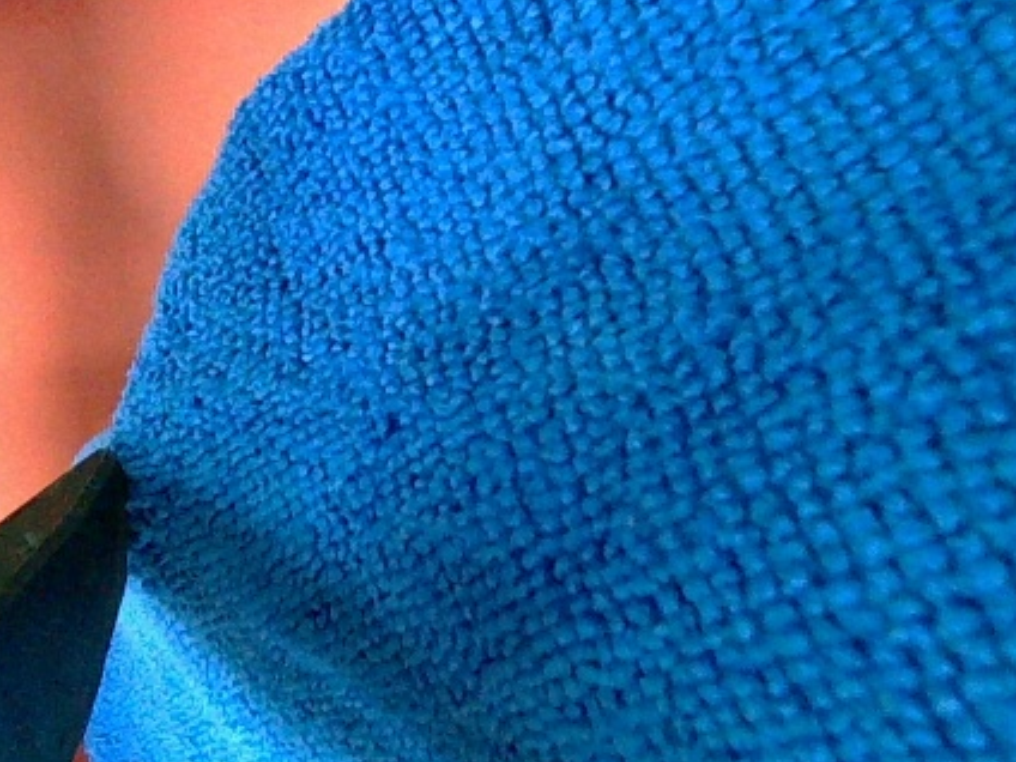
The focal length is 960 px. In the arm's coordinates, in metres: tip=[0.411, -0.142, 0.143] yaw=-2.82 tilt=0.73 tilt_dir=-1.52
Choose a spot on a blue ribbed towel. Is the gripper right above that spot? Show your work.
Blue ribbed towel: at (691, 283)
Spot straight below the gripper: (504, 482)
Error right in the image ≈ 0.000 m
Error up in the image ≈ 0.015 m
Image right, in the arm's axes = (cos(yaw), sin(yaw)) = (cos(-2.82), sin(-2.82)) = (-0.949, -0.316)
Image up, in the arm's axes = (-sin(yaw), cos(yaw)) = (0.316, -0.949)
Move = error right × image right + error up × image up = 0.000 × (-0.949, -0.316) + 0.015 × (0.316, -0.949) = (0.005, -0.014) m
Goal = tip + move = (0.411, -0.142) + (0.005, -0.014) = (0.416, -0.156) m
Length of the move = √(0.005² + (-0.014)²) = 0.015 m
Lined up (within 0.02 m)? 0.015 < 0.02, so yes
